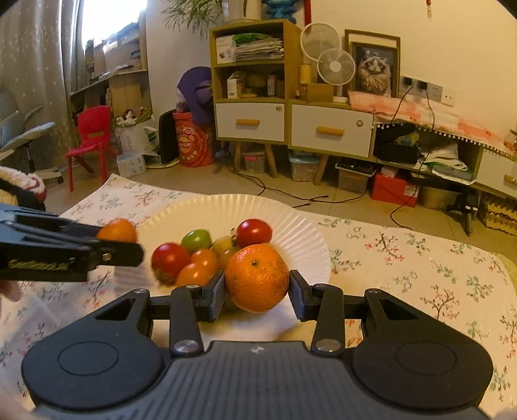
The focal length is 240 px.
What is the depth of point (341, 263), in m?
0.258
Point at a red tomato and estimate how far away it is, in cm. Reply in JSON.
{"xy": [254, 231], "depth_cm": 24.7}
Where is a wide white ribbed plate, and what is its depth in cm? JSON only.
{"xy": [302, 247], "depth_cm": 24.3}
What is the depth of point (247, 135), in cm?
113.5
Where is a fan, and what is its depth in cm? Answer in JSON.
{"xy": [336, 64], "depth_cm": 89.6}
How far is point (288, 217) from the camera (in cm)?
27.7
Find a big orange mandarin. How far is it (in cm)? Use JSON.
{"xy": [255, 273], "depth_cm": 12.3}
